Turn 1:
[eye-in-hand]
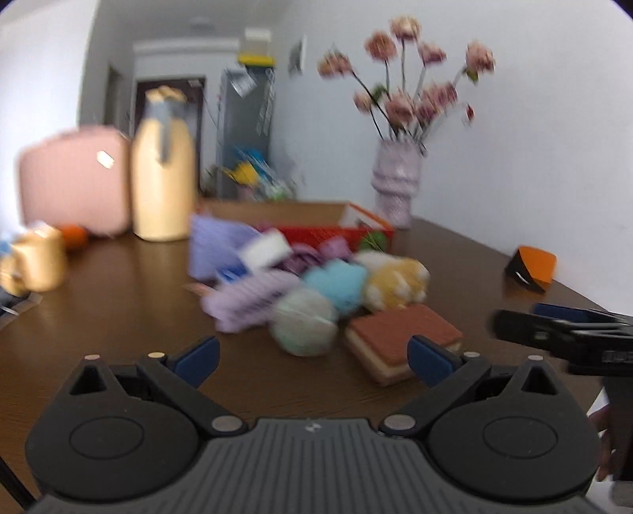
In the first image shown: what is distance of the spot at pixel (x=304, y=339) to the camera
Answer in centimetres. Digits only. 26.4
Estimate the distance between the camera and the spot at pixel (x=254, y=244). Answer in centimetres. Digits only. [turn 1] 34.5
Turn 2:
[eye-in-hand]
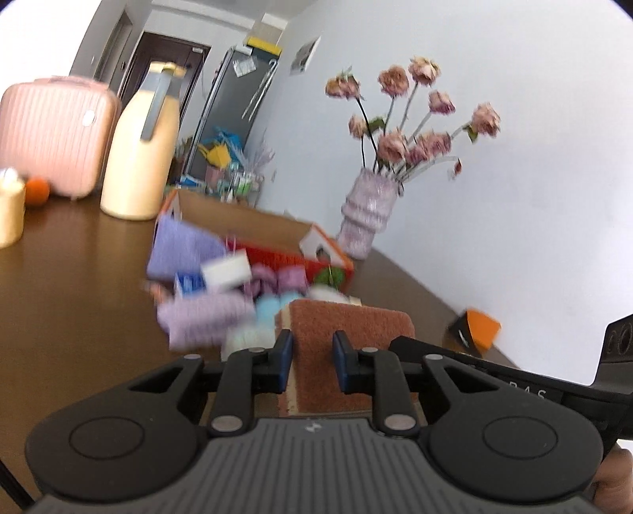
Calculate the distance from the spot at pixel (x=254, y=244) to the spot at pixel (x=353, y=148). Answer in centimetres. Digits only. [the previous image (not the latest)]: 124.3
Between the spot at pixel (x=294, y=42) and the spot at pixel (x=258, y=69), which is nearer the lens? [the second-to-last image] spot at pixel (x=294, y=42)
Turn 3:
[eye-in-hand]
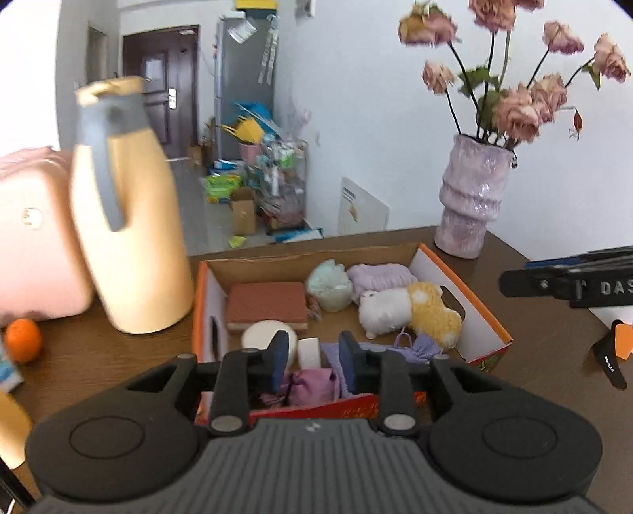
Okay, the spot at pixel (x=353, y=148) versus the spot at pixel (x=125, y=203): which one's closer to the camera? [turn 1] spot at pixel (x=125, y=203)
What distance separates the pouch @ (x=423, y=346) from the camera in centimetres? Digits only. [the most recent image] 31.8
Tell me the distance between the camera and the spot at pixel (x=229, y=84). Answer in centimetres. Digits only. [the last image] 235.4
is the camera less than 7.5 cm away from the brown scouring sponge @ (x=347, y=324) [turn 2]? No.
